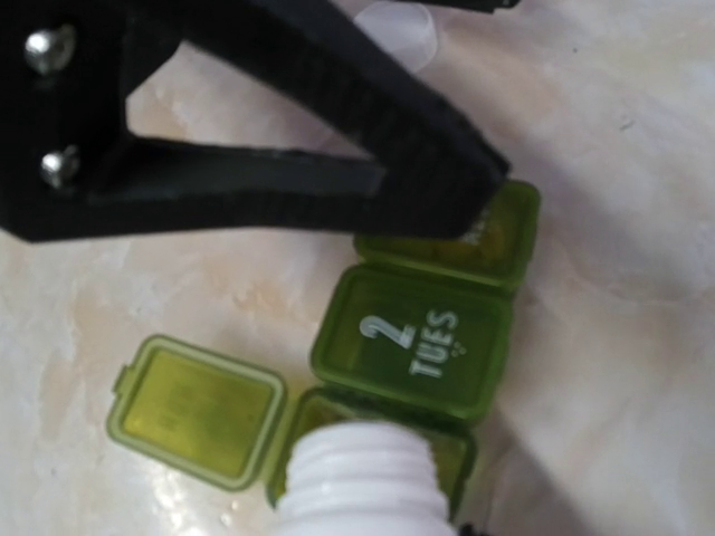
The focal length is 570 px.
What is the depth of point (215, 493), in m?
0.14
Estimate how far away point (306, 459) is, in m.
0.09
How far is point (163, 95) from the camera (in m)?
0.22
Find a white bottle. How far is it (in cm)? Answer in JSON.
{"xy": [361, 477], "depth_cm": 8.5}
